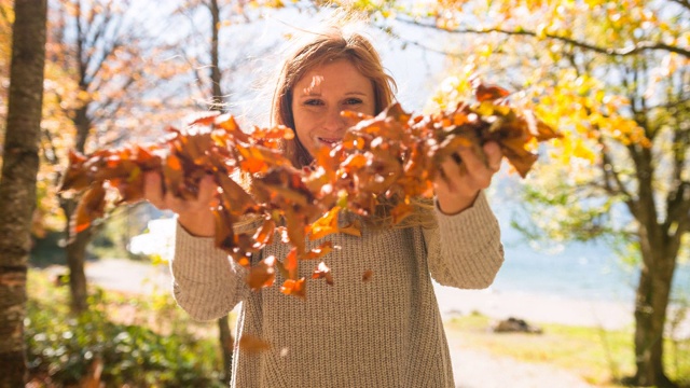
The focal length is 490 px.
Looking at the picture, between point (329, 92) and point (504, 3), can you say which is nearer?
point (329, 92)

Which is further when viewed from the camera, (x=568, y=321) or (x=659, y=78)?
(x=568, y=321)

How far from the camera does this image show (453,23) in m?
3.51

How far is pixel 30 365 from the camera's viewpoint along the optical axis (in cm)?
411

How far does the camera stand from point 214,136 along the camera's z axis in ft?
2.69

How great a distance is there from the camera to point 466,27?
3.26 metres

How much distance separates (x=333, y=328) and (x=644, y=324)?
707 cm

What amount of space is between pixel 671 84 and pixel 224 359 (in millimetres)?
6736

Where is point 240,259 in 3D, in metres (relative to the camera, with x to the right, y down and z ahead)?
(-0.18, 0.11, 0.85)

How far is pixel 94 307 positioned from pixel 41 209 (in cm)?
345

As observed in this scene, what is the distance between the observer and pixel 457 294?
18172mm

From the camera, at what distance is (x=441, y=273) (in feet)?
4.49

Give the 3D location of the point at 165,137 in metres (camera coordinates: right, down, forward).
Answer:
(-0.30, -0.10, 0.82)

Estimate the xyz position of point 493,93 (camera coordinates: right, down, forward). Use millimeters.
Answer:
(258, -175, 845)

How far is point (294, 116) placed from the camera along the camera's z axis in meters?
1.59

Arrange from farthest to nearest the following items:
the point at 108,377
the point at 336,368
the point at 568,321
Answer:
the point at 568,321, the point at 108,377, the point at 336,368

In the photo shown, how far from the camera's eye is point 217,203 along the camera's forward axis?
865 mm

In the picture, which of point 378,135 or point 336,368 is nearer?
point 378,135

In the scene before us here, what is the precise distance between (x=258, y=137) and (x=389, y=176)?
0.26 meters

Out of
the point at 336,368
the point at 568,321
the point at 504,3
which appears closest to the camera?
the point at 336,368

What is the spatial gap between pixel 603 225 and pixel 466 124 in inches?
344

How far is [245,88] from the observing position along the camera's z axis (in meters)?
2.12

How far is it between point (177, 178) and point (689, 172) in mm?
9807
